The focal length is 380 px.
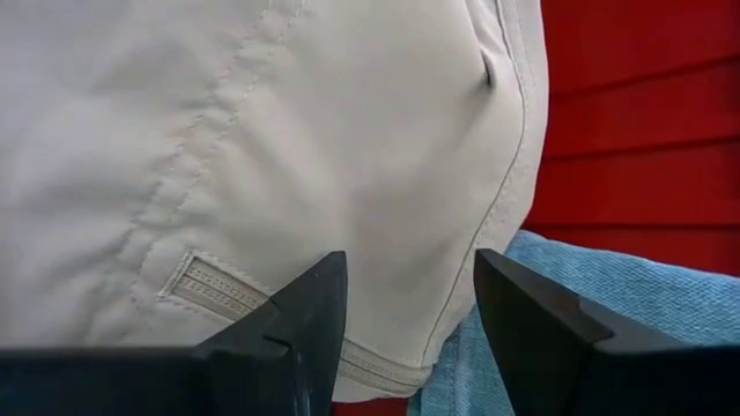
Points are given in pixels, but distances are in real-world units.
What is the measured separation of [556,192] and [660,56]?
7.3 centimetres

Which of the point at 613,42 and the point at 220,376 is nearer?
the point at 220,376

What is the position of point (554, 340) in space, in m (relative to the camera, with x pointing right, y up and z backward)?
(0.033, -0.023, -0.065)

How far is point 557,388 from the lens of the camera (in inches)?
2.56

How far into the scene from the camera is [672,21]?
0.164m

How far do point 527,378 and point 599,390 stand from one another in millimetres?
21

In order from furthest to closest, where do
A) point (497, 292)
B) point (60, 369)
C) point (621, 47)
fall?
1. point (621, 47)
2. point (497, 292)
3. point (60, 369)

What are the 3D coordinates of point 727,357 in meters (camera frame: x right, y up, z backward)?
(0.036, -0.015, -0.037)

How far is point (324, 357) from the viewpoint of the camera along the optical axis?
76mm

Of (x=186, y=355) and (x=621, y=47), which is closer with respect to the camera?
(x=186, y=355)

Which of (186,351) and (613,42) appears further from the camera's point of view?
(613,42)

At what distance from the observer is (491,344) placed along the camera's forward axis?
0.298 feet

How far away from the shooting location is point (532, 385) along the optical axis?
0.073 m

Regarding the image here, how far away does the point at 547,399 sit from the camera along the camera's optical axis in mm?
68

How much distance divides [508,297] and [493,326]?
12 millimetres

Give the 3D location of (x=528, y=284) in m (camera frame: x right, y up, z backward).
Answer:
(0.034, -0.016, -0.078)

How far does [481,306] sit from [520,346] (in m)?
0.018

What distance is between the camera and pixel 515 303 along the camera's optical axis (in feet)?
0.257

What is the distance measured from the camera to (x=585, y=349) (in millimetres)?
57

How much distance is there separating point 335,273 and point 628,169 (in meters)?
0.144

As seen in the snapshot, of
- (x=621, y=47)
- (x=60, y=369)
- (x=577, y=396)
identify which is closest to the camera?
(x=60, y=369)

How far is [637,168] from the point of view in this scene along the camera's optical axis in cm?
15.8

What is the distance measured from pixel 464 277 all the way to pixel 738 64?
0.447 feet
